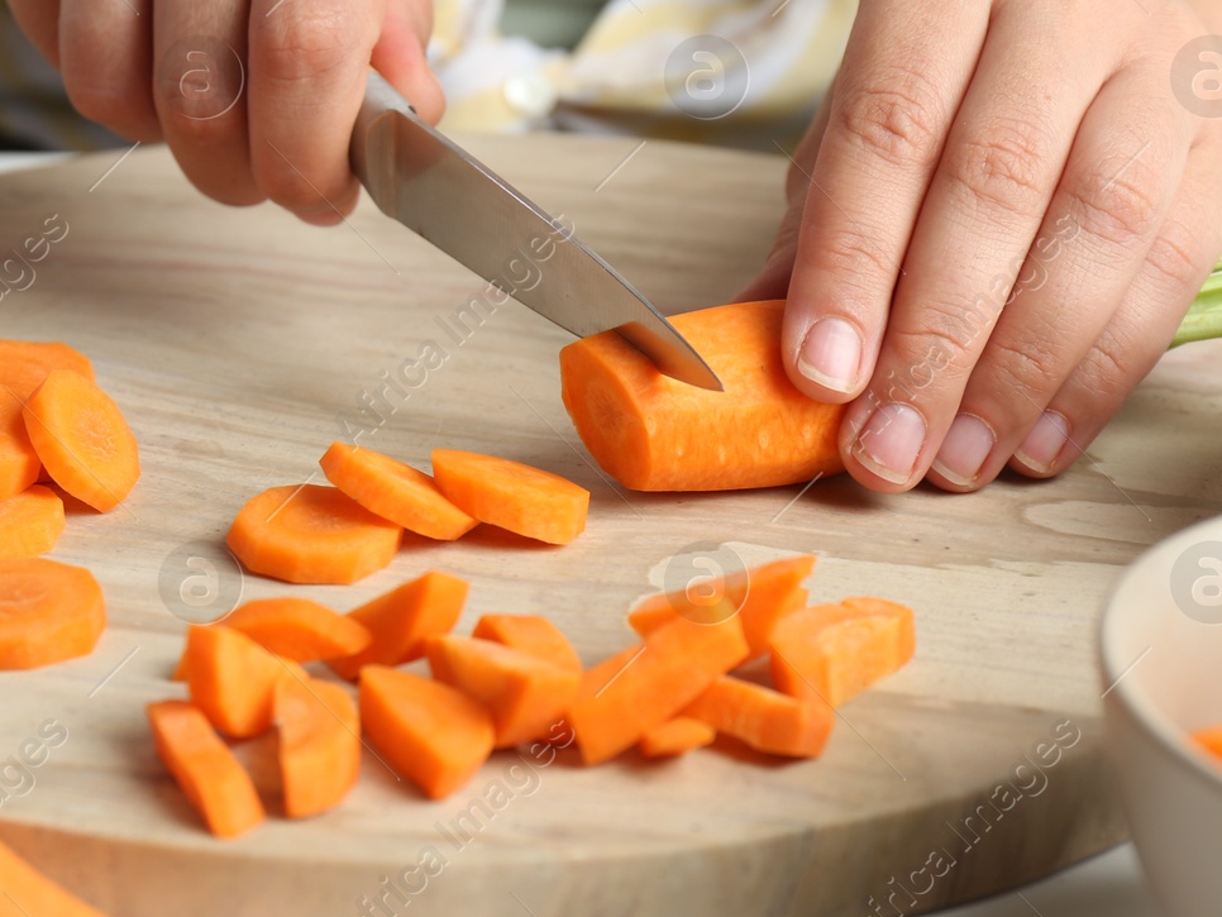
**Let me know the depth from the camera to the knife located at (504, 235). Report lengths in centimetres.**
45.0

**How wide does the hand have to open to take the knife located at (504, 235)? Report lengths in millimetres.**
16

